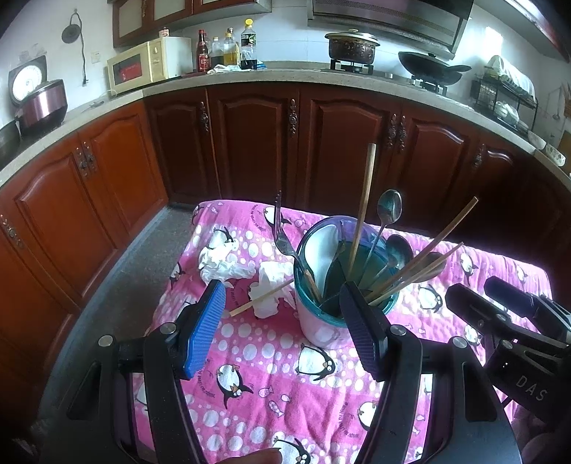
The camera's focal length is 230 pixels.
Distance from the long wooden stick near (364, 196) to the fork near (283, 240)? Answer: 10.8 centimeters
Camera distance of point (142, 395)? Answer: 19.6 centimeters
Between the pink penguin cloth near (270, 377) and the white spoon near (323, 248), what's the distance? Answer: 17.9 centimeters
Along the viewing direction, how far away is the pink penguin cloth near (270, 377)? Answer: 24.6 centimeters
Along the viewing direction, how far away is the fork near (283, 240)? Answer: 21.1 centimeters
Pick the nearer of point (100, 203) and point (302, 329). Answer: Point (302, 329)
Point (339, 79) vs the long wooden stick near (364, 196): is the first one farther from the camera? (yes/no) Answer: Yes
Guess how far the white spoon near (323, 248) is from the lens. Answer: 26.3 centimeters
